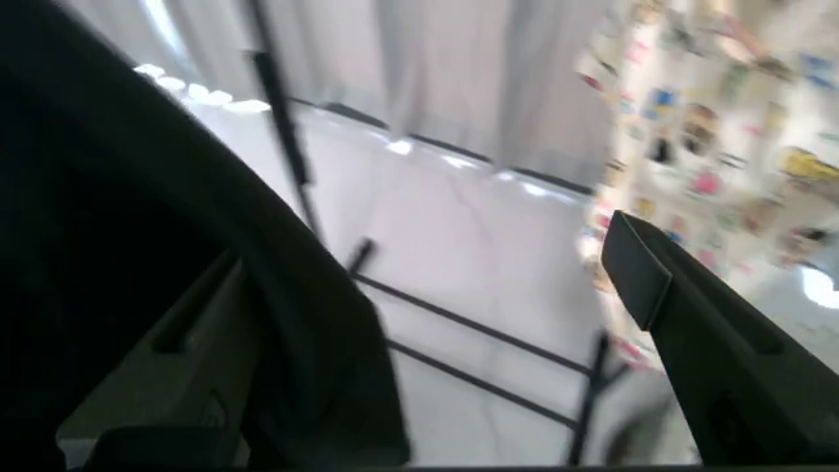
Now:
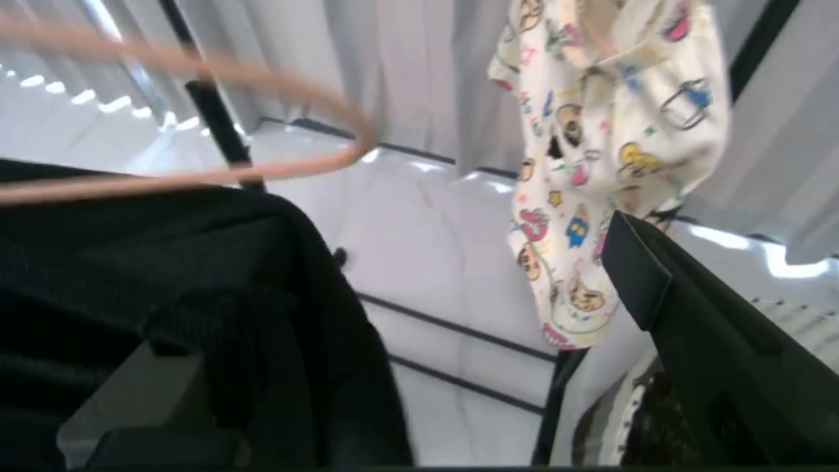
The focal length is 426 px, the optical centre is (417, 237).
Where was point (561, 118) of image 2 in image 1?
[680, 119]
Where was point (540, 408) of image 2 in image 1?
[573, 421]
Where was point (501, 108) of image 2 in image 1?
[544, 110]
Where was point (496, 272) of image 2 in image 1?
[528, 276]
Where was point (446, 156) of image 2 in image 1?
[481, 154]
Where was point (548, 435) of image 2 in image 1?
[578, 450]
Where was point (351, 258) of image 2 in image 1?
[381, 249]
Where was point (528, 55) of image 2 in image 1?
[635, 50]
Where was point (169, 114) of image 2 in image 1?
[192, 86]
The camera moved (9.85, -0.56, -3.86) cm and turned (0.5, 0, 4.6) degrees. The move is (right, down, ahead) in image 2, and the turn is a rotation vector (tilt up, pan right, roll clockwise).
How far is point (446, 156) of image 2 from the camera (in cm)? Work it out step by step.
In image 1: (481, 154)
Lens distortion: small
Without the rotation = (481, 154) rotated by (-0.5, 0, -4.6) degrees = (474, 153)
Shift in x = 474 - 446 = 28 px
Pixels from centre = 474 - 417 = 57 px
Depth = (focal length × move right - pixels from centre × move ahead) / shift = (426 × 9.85 - 57 × (-3.86)) / 28 = (4196.1 - (-220.02)) / 28 = 4416.12 / 28 = 157.7 cm
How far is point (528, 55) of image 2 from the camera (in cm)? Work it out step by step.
In image 1: (635, 50)
Lens distortion: small
Without the rotation = (635, 50) rotated by (-0.5, 0, -4.6) degrees = (619, 38)
Shift in x = 619 - 528 = 91 px
Pixels from centre = 619 - 417 = 202 px
Depth = (focal length × move right - pixels from centre × move ahead) / shift = (426 × 9.85 - 202 × (-3.86)) / 91 = (4196.1 - (-779.72)) / 91 = 4975.82 / 91 = 54.7 cm
